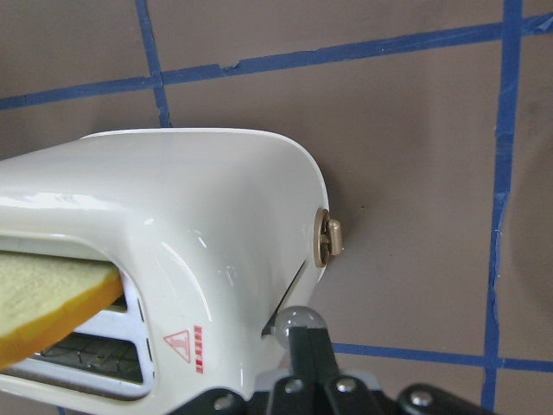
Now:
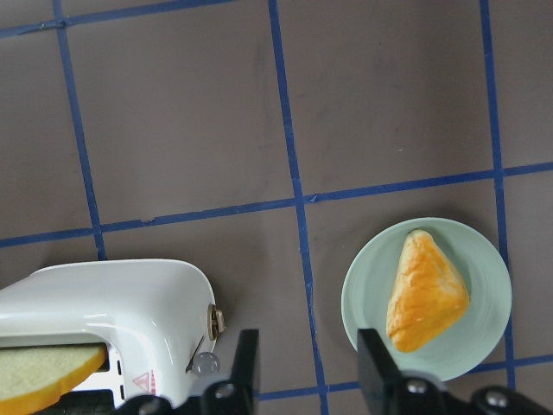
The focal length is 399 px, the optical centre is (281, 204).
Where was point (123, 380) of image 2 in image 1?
[149, 333]
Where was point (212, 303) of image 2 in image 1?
[325, 208]
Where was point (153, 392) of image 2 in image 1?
[198, 365]
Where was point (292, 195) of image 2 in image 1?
[499, 18]
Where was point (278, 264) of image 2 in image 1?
[447, 153]
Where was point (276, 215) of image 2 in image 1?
[456, 59]
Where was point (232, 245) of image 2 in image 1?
[367, 113]
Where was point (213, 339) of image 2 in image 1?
[322, 265]
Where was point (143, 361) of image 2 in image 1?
[178, 309]
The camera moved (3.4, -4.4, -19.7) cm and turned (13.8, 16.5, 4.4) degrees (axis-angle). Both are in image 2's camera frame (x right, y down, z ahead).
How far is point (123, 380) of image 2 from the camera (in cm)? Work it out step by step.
Same point in image 1: (149, 333)
Lens distortion: small
Corrected for the turn = (149, 333) rotated by (-13.8, -16.5, -4.4) degrees = (-9, 504)
Parallax in x = -9 - 123 = -132 px
Pixels from centre = -9 - 281 = -290 px
Depth = (focal length * move right - pixels from centre * move ahead) / parallax = (399 * 3.4 - (-290) * (-19.7)) / (-132) = (1356.6 - 5713) / (-132) = -4356.4 / (-132) = 33.0 cm
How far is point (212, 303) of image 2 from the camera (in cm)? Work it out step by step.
Same point in image 1: (325, 208)
Lens distortion: small
Corrected for the turn = (325, 208) rotated by (-13.8, -16.5, -4.4) degrees = (212, 308)
Parallax in y = 308 - 303 = 5 px, too small to triangulate
Depth by eye ~ 46.6 cm
